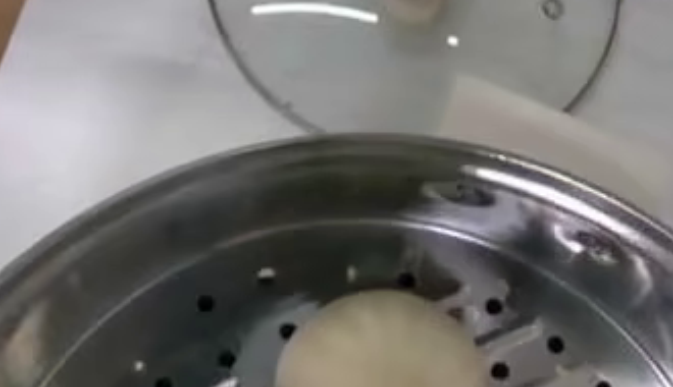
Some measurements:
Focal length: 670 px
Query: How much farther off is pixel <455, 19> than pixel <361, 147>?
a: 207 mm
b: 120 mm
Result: a
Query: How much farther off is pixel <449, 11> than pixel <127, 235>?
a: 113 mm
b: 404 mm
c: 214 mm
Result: c
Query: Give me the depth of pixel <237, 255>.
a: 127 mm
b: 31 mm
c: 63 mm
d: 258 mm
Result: d
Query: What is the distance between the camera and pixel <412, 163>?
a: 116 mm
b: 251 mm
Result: b
